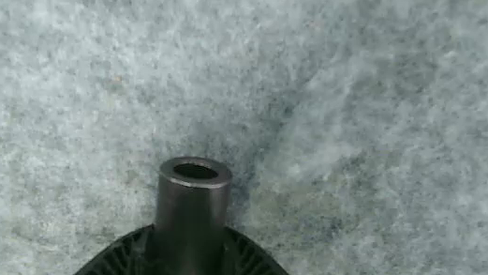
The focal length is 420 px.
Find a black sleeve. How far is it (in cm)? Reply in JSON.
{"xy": [193, 212], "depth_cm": 10.0}
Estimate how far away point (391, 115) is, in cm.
12.0
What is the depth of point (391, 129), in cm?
12.1
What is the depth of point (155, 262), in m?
0.11
